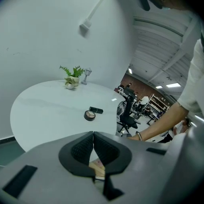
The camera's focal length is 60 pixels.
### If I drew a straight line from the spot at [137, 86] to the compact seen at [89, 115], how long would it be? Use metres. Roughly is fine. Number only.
5.51

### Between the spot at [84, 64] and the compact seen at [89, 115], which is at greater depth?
spot at [84, 64]

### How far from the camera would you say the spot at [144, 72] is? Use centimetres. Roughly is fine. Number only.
372

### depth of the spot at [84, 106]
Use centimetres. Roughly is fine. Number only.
31

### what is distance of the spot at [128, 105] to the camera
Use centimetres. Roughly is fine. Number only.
170

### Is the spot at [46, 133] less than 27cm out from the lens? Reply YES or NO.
YES

